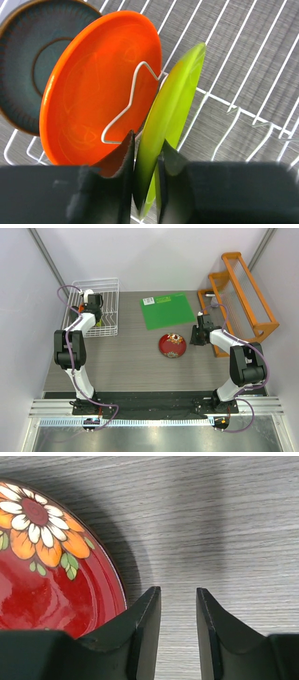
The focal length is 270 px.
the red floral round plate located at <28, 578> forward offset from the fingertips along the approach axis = 25 millimetres.
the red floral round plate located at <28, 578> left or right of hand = Left.
